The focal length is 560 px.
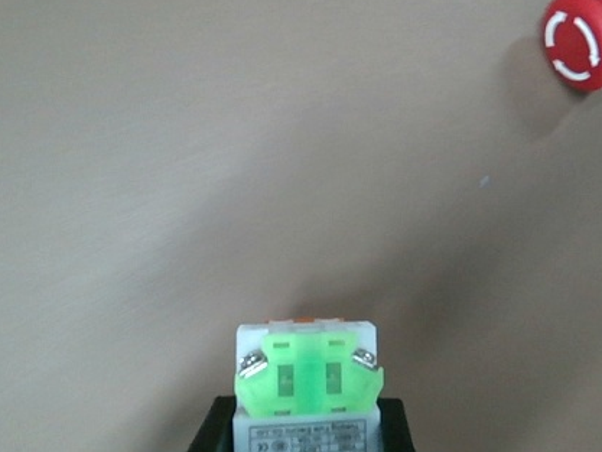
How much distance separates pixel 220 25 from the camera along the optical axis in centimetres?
21.5

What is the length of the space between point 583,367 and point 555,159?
0.285ft

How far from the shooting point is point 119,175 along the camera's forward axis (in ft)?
0.690

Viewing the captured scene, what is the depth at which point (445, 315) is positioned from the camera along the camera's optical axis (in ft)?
0.718

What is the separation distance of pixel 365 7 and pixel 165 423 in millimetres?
176

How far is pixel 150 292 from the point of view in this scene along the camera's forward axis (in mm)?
210

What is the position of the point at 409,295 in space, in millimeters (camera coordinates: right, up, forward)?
(43, -27, 218)

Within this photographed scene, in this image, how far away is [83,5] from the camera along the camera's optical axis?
0.211 m

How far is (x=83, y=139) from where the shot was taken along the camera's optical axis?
21.0cm

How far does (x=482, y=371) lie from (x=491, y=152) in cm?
8.9

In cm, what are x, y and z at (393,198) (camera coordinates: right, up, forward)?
(3.7, 1.1, 21.8)

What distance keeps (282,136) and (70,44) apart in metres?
0.084

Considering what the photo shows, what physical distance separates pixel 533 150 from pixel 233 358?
0.146 metres

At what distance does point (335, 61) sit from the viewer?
0.715 ft

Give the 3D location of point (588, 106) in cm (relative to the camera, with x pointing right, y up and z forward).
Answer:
(12.1, 5.1, 22.6)

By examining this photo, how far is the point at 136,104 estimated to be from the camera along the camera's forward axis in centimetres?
21.1

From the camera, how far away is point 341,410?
0.480 ft
